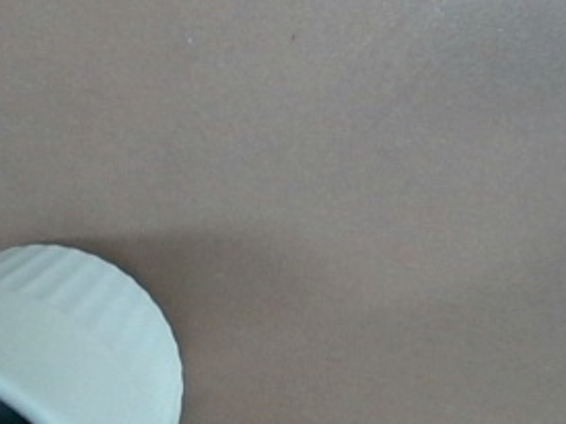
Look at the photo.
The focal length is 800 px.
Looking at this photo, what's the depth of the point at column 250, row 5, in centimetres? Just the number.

20.7

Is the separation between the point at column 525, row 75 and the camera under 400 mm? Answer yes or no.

Yes.

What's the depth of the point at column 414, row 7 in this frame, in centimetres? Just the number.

20.8

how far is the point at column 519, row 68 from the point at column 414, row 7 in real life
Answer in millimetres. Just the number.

32

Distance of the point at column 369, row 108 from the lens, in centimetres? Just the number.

21.2

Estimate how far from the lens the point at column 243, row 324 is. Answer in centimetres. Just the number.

21.9

